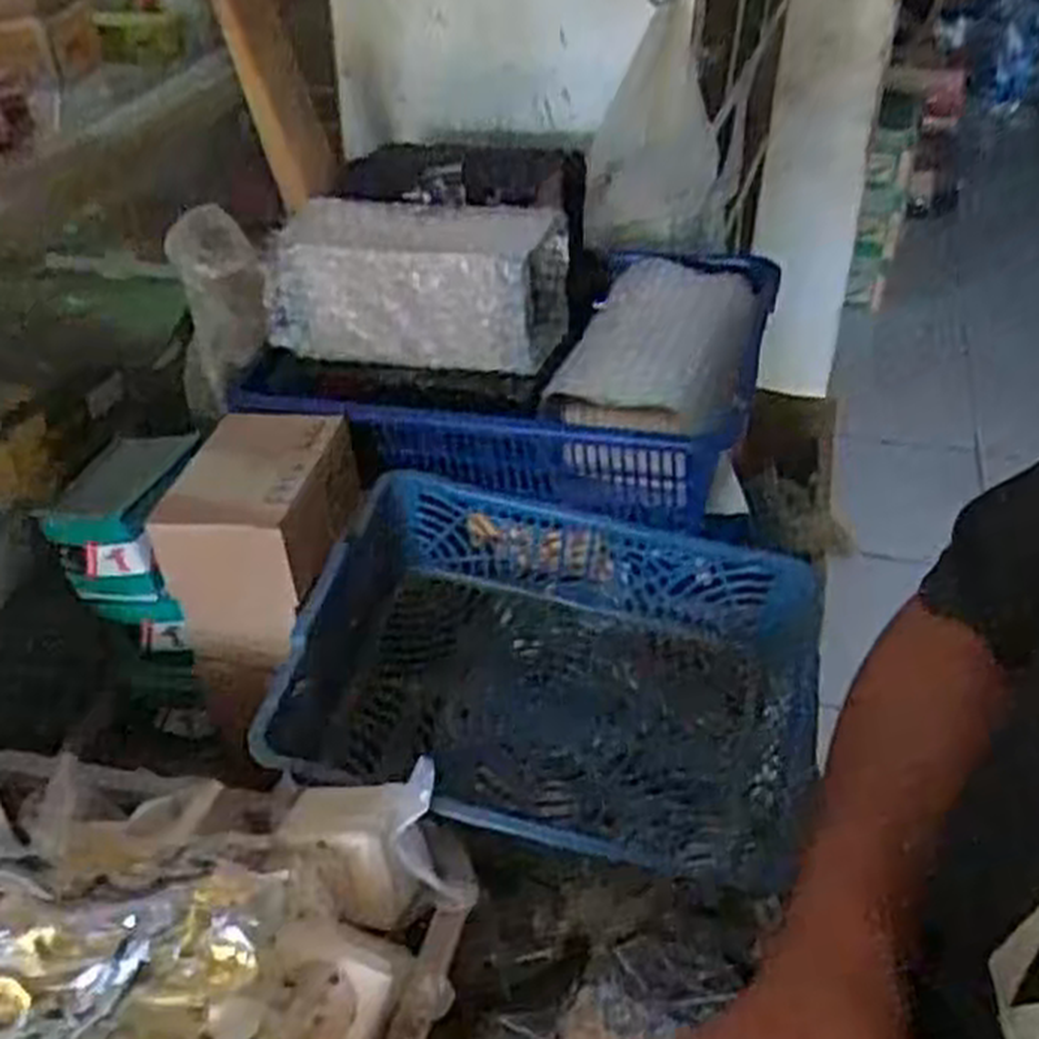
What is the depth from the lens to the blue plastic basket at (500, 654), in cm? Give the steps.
Edge pixels: (294, 625), (817, 740)
Actual span across the view ≈ 32.5 cm
Apparent span = √((817 - 294)² + (740 - 625)²) = 535 px
Focal length ≈ 1110 px
Depth = focal length × actual span / apparent span = 1110 × 32.5 / 535 = 67.4 cm
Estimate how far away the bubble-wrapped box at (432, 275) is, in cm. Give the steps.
Edge pixels: (264, 279), (563, 292)
Actual span across the view ≈ 19.7 cm
Apparent span = √((563 - 264)² + (292 - 279)²) = 299 px
Depth = focal length × actual span / apparent span = 1110 × 19.7 / 299 = 73.1 cm
